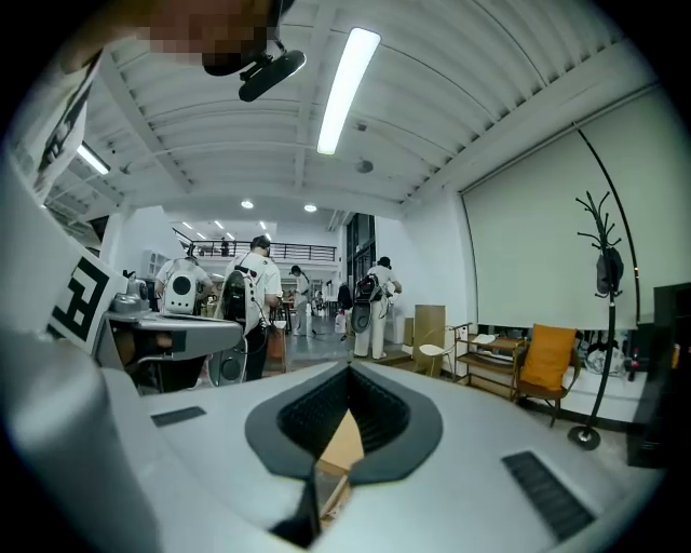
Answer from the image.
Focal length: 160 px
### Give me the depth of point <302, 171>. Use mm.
1843 mm.

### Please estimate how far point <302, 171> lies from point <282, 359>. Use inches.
97.0 in.

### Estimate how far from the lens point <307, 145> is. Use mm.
1405 mm.

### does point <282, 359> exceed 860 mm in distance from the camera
Yep.

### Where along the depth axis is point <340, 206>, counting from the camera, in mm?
2543 mm.

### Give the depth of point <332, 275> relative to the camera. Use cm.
507.2 cm.

